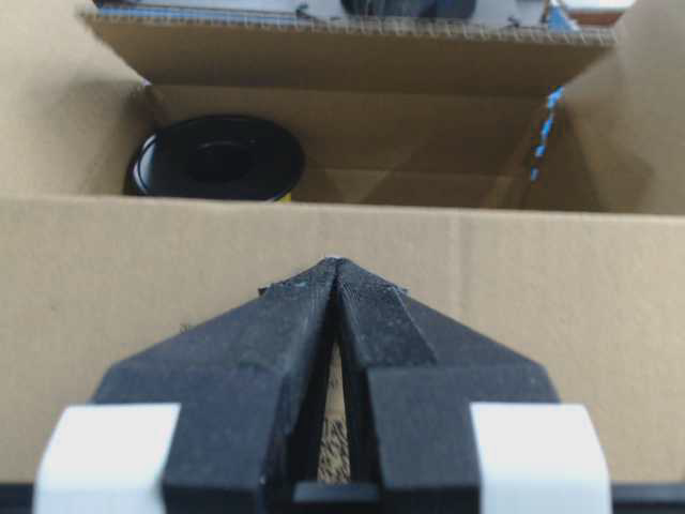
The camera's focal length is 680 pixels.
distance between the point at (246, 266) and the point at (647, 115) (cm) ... 20
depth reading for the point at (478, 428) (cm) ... 7
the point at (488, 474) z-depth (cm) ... 6
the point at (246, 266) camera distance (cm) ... 14
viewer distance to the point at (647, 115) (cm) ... 27
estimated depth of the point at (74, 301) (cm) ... 14
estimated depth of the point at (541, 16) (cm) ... 67
